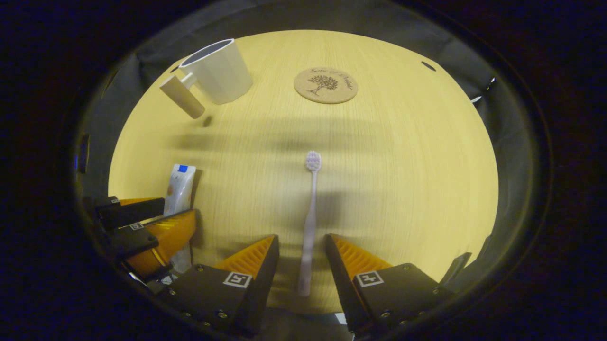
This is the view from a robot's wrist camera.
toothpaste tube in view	Yes
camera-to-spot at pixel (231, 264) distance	84 mm
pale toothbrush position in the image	(309, 222)
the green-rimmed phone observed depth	No green-rimmed phone in this image
